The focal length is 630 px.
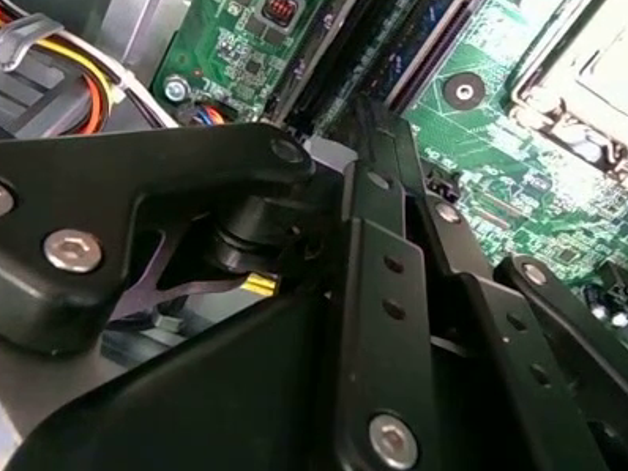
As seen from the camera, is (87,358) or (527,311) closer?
(87,358)

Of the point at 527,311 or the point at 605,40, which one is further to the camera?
the point at 605,40

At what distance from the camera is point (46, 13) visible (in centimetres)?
19.2

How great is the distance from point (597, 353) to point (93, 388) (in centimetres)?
7.9

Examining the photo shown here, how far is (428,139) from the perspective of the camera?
190mm

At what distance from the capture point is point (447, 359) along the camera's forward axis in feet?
0.305

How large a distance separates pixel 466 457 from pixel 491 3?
0.128m

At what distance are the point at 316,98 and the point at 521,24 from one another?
0.200ft

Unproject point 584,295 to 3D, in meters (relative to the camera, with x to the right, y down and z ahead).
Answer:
(0.094, 0.021, 0.216)

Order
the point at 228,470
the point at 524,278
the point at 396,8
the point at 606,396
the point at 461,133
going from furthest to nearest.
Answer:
the point at 461,133, the point at 396,8, the point at 524,278, the point at 606,396, the point at 228,470

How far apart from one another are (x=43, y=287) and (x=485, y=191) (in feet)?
0.513

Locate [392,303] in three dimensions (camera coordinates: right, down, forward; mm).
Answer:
(11, 9, 87)

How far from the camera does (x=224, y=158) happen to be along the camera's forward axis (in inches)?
4.05

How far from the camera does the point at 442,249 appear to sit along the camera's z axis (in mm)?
115

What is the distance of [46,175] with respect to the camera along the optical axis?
0.267 feet

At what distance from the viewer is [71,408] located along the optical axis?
6.3 centimetres

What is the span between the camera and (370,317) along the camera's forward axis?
82mm

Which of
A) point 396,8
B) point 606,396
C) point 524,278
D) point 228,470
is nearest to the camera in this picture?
point 228,470

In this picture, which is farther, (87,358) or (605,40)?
(605,40)

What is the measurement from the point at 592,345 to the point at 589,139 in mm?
96

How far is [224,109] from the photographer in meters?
0.190

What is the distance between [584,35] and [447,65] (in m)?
0.038

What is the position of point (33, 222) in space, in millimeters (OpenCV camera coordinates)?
(-33, -2, 74)
